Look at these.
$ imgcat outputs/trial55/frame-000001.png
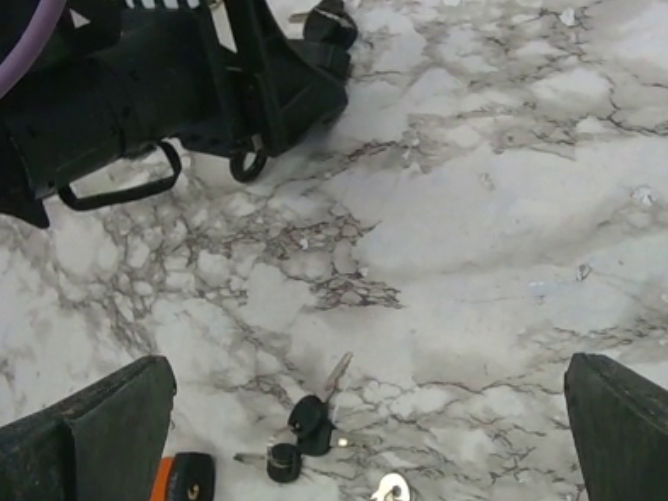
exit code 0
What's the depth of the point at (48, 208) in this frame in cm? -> Approx. 66.1cm.
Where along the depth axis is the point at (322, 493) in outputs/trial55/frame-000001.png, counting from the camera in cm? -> Approx. 36.1cm.
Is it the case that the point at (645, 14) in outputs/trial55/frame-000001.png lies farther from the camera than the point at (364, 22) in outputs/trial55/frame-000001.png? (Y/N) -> N.
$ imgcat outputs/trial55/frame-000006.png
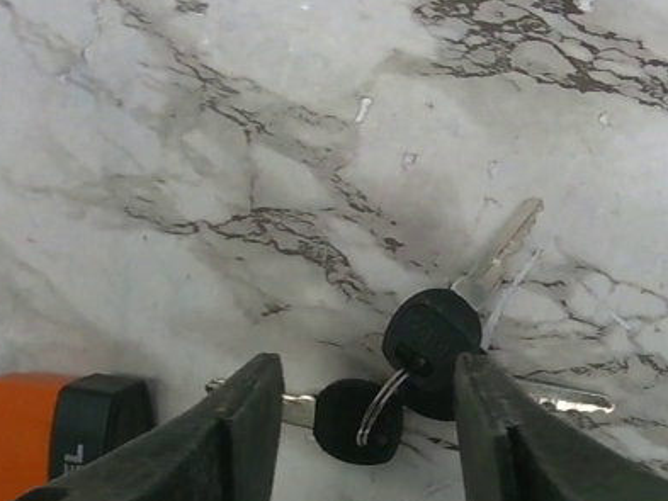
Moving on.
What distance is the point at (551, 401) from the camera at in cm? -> Approx. 16.5cm.
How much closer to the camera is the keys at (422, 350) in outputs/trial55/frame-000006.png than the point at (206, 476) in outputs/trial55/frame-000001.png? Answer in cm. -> 24.5cm.
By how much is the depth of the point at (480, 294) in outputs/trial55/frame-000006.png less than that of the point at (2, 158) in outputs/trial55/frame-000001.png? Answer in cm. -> 13.8cm.
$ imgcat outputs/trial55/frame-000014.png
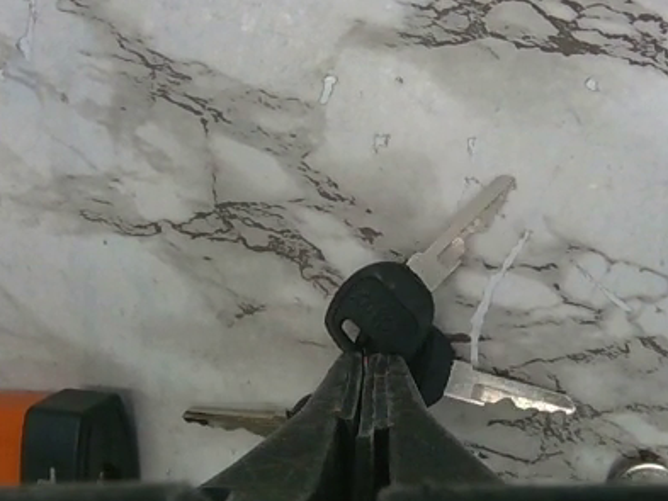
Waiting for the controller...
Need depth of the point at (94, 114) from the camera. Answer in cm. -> Approx. 16.9cm.
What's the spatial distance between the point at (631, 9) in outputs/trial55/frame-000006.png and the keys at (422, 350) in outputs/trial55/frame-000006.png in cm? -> Approx. 9.6cm.
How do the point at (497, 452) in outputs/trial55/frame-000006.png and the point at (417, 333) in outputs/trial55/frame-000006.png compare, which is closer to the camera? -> The point at (497, 452) in outputs/trial55/frame-000006.png.
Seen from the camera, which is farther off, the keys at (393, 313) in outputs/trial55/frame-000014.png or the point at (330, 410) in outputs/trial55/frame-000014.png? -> The keys at (393, 313) in outputs/trial55/frame-000014.png.
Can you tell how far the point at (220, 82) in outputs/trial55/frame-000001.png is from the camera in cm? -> Approx. 36.7cm.
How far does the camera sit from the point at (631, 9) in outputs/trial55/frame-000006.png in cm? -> Approx. 15.5cm.
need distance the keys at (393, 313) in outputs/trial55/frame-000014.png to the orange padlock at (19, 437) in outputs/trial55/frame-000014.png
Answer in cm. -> Approx. 9.3cm.
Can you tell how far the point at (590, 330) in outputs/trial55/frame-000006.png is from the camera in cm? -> Approx. 16.2cm.
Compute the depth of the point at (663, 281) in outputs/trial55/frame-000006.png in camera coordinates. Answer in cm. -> Approx. 15.8cm.
